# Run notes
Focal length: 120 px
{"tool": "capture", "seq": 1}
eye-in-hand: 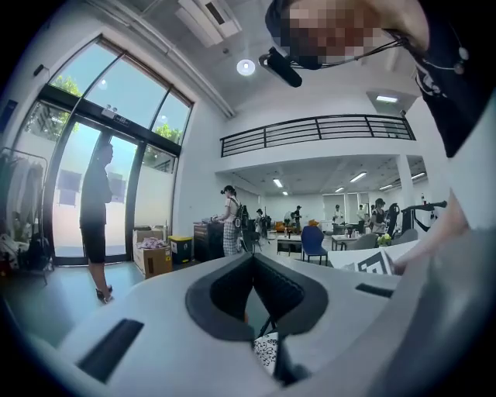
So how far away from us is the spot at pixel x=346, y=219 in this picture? 465 cm
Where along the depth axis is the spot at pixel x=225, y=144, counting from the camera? 372 cm
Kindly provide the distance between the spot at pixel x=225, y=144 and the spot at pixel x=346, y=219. 631 cm
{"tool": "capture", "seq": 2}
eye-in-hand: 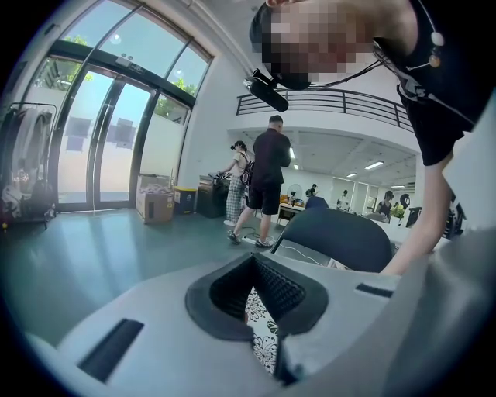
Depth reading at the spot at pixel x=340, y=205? 471 cm
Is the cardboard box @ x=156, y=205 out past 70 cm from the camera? yes
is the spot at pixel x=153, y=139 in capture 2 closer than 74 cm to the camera no
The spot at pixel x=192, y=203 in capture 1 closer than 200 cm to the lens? no
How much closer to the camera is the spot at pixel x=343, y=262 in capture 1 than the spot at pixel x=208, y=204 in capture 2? 170 cm
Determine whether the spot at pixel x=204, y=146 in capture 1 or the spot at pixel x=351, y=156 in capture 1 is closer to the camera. the spot at pixel x=351, y=156 in capture 1
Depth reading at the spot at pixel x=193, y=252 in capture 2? 115 cm
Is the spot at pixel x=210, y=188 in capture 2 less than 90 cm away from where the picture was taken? no
